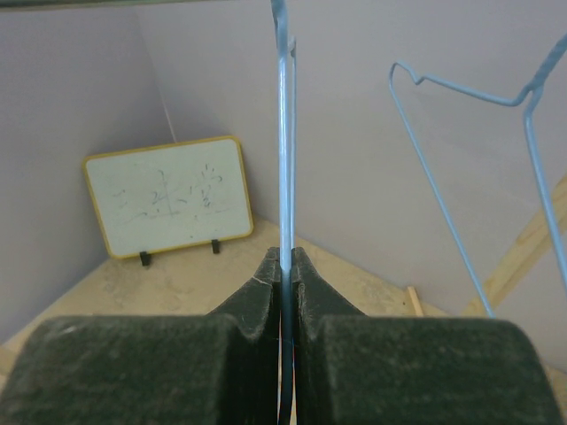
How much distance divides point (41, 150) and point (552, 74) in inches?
28.47

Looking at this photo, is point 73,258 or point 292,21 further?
point 73,258

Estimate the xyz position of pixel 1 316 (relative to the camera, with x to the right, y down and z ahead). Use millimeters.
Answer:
(-530, 183, 631)

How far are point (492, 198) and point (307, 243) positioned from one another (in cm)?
38.3

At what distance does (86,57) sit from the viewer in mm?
580

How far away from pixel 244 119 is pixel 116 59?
25.3 cm

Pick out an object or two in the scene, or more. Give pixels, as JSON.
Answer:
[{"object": "hanger", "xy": [283, 133]}]

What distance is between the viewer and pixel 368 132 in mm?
513

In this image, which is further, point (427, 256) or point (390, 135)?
point (427, 256)

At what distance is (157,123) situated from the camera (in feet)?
2.48

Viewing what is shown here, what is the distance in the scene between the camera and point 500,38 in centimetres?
35.1

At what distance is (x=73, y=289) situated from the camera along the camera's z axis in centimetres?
69.6

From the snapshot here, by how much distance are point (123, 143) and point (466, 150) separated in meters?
0.63

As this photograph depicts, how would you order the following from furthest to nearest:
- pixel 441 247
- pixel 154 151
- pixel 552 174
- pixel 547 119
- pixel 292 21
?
pixel 154 151
pixel 441 247
pixel 292 21
pixel 552 174
pixel 547 119

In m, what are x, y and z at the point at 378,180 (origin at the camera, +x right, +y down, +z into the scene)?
(0.142, -0.059, 0.554)

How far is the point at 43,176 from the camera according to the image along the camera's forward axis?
1.972 ft

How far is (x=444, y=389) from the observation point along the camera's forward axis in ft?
0.10

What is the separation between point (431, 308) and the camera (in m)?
0.64
